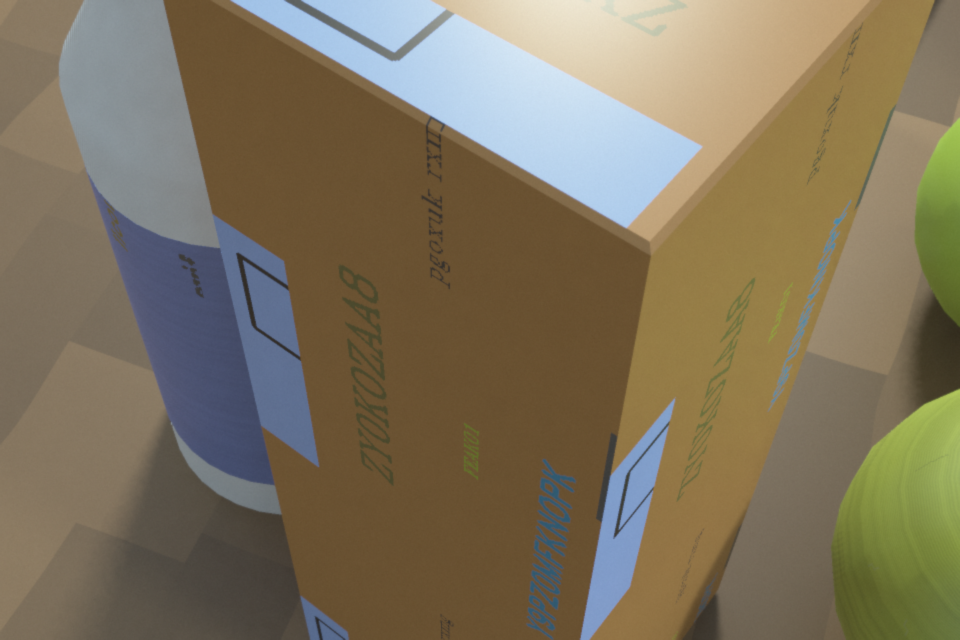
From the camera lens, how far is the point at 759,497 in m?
0.335

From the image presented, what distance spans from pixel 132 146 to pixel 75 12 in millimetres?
229

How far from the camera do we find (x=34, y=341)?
14.17 inches

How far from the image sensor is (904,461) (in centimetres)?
27.0

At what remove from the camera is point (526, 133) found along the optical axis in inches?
5.37

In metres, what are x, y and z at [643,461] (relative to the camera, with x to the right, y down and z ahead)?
(0.021, 0.019, 0.174)

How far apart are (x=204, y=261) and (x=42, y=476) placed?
0.116 m

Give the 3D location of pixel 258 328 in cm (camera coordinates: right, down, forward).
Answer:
(-3.4, 0.1, 20.4)

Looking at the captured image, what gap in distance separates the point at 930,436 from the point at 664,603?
6.5cm

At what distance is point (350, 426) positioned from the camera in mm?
206

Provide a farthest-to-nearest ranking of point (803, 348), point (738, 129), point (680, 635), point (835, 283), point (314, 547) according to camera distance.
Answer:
point (835, 283)
point (680, 635)
point (314, 547)
point (803, 348)
point (738, 129)

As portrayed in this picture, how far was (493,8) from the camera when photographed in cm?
14.8

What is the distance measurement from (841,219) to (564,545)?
0.065 m

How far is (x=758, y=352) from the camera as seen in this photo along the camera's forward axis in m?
0.201

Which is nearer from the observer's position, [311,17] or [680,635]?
[311,17]

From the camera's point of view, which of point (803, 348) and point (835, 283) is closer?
point (803, 348)

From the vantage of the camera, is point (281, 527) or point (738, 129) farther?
point (281, 527)

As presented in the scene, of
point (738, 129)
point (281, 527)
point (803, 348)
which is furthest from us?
point (281, 527)

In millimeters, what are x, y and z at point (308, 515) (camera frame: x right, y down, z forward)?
(-32, 37, 249)

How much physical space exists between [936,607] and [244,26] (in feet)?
0.582

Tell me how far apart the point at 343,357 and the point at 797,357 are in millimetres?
87

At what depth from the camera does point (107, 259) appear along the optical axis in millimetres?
377

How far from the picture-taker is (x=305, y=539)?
0.260 meters
